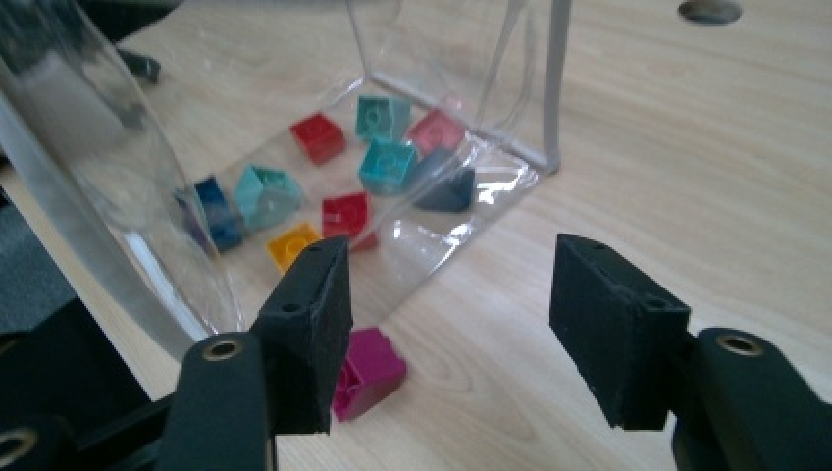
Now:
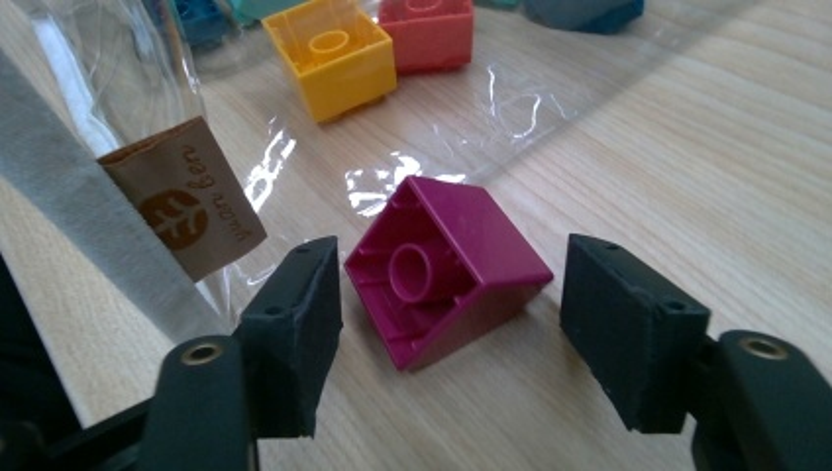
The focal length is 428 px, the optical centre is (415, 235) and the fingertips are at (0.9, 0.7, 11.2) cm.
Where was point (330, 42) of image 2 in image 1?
[298, 247]
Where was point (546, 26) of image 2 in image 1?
[421, 209]
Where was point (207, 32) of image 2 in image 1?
[229, 241]
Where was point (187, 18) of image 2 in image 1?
[217, 236]
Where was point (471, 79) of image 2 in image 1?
[381, 251]
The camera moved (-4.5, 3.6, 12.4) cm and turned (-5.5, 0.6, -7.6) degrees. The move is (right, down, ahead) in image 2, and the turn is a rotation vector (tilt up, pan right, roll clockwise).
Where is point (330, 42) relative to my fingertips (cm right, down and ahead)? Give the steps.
In image 1: (298, 247)
Lens distortion: small
Corrected for the turn = (298, 247) rotated by (5.5, -0.6, 7.6) degrees = (295, 190)
Parallax in y = 190 - 42 = 148 px
Pixels from centre = 190 - 235 = -45 px
Depth = (focal length · move down - pixels from centre · move ahead) / parallax = (428 · 3.6 - (-45) · 12.4) / 148 = (1540.8 - (-558)) / 148 = 2098.8 / 148 = 14.2 cm
Right of the camera = (x - centre x) · depth / focal length = (330 - 415) · 14.2 / 428 = -2.8 cm
Down from the camera = (y - centre y) · depth / focal length = (42 - 235) · 14.2 / 428 = -6.4 cm
Offset = (right, down, depth) - fingertips = (-2.8, -6.4, 14.2) - (0.9, 0.7, 11.2) = (-3.7, -7.1, 3.0) cm
Would closing now pinch that exact spot? no
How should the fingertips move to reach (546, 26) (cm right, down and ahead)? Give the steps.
In image 1: (421, 209)
Lens distortion: small
Corrected for the turn = (421, 209) rotated by (5.5, -0.6, 7.6) degrees = (423, 168)
Parallax in y = 168 - 26 = 142 px
Pixels from centre = 168 - 235 = -67 px
Depth = (focal length · move down - pixels from centre · move ahead) / parallax = (428 · 3.6 - (-67) · 12.4) / 142 = (1540.8 - (-830.8)) / 142 = 2371.6 / 142 = 16.7 cm
Right of the camera = (x - centre x) · depth / focal length = (546 - 415) · 16.7 / 428 = 5.1 cm
Down from the camera = (y - centre y) · depth / focal length = (26 - 235) · 16.7 / 428 = -8.2 cm
Offset = (right, down, depth) - fingertips = (5.1, -8.2, 16.7) - (0.9, 0.7, 11.2) = (4.2, -8.9, 5.5) cm
Would closing now pinch that exact spot? no
